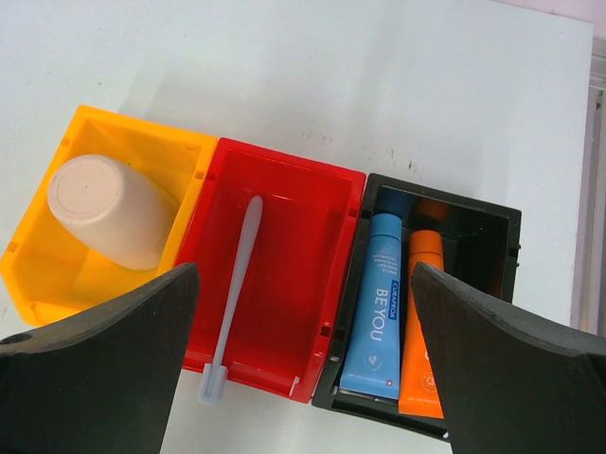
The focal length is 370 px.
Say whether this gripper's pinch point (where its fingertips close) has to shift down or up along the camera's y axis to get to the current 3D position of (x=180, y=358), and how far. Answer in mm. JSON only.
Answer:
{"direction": "down", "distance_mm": 28}

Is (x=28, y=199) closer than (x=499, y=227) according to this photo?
No

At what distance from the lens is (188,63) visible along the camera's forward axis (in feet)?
1.336

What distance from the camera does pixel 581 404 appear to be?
0.059 metres

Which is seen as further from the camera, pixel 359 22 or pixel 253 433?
pixel 359 22

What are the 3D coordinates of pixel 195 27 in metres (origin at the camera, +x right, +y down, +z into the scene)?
(-0.128, -0.231, 0.421)

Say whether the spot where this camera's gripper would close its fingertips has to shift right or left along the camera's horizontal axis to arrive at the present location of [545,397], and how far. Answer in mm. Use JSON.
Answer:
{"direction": "right", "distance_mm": 45}

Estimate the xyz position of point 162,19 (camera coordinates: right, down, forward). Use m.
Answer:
(-0.167, -0.243, 0.423)

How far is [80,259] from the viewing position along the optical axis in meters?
0.335

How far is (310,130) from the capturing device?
0.386 m

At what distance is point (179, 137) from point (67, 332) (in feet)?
0.801

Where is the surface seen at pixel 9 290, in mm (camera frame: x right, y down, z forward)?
(-224, 47, 276)

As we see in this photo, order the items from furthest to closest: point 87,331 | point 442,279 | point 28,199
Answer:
point 28,199 > point 442,279 > point 87,331

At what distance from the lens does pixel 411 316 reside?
0.997 feet

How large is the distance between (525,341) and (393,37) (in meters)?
0.427

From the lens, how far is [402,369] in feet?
0.940

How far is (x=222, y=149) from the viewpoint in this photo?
294 mm

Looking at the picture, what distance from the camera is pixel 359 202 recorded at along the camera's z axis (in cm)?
28.0

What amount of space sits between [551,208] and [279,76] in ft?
1.029

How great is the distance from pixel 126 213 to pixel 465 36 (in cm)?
40.9

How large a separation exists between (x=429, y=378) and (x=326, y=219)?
0.529 ft

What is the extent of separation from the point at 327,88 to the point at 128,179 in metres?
0.236

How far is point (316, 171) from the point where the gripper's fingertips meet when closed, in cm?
15.7

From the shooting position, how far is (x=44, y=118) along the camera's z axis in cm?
38.6

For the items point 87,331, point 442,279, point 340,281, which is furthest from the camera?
point 340,281

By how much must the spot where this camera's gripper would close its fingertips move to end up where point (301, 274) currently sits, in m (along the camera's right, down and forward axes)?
(-0.004, 0.025, 0.194)

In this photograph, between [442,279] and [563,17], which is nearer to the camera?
[442,279]
